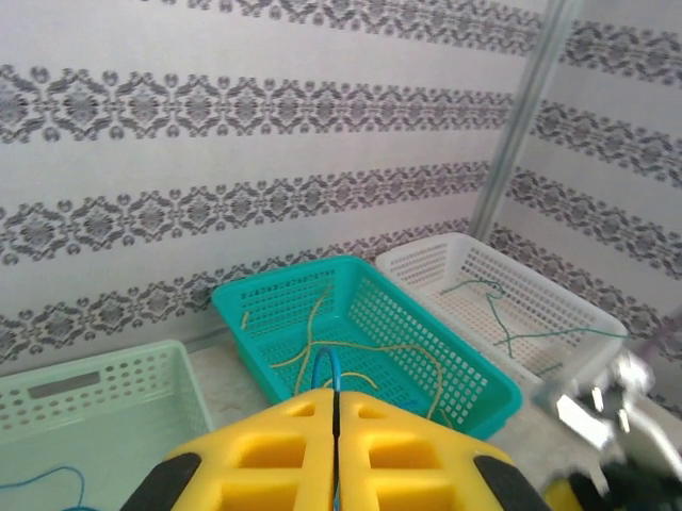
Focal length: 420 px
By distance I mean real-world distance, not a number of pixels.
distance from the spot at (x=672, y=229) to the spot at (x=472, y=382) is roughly 44 cm
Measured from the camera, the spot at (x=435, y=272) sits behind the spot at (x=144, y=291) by 29 cm.
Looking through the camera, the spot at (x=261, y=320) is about 63 cm away.
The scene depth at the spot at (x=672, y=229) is 67 cm.
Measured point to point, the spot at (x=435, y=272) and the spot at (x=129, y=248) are 57 cm apart.
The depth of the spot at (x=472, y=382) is 54 cm.
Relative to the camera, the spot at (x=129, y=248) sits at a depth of 52 cm.
